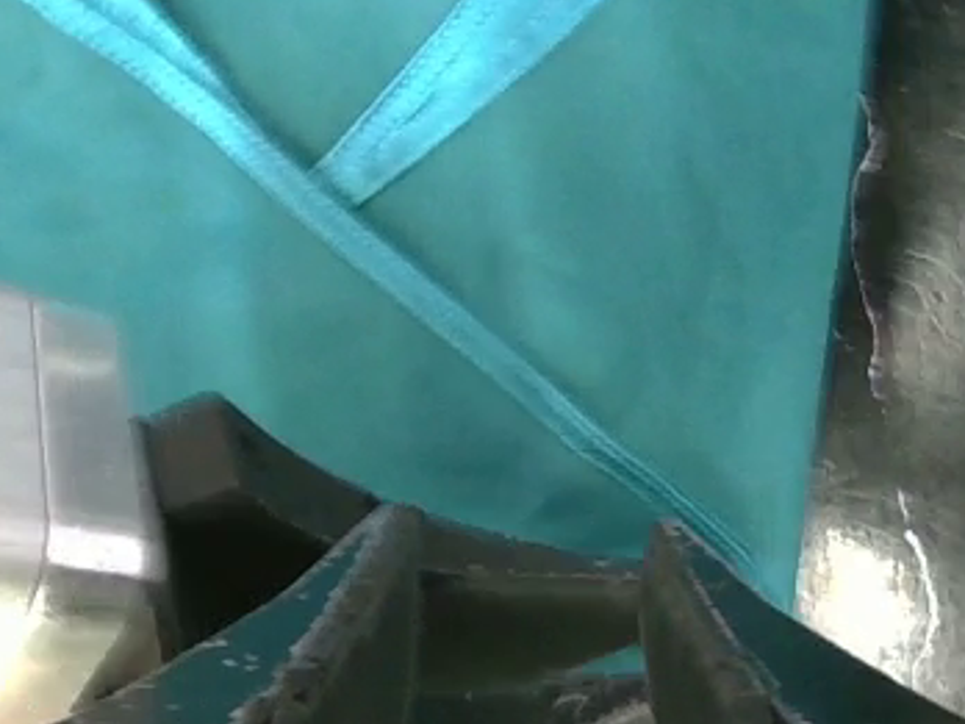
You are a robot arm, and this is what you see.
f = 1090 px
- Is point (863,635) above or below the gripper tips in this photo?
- Below.
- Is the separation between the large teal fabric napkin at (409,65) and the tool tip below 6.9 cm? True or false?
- False.
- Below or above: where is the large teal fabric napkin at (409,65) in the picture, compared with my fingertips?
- Above.
